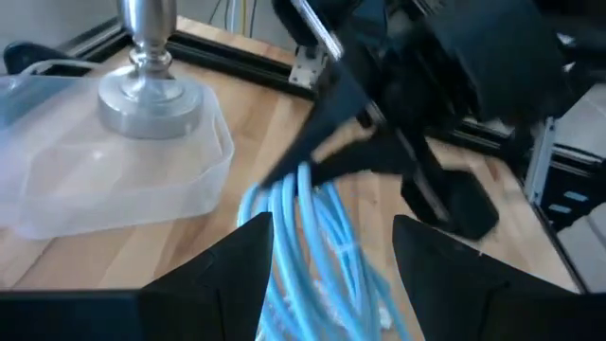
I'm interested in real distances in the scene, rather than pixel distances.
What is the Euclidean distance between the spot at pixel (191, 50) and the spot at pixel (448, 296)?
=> 563 mm
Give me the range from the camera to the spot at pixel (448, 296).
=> 72 mm
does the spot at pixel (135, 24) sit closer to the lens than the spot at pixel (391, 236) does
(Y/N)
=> Y
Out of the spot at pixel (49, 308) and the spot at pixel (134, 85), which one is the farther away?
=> the spot at pixel (134, 85)
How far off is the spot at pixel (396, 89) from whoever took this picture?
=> 162 mm
